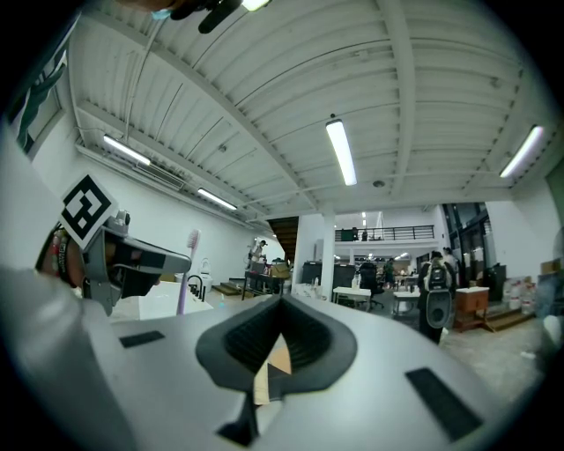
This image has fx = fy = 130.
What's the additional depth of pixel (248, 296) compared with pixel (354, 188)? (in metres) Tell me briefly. Approximately 1.12m.
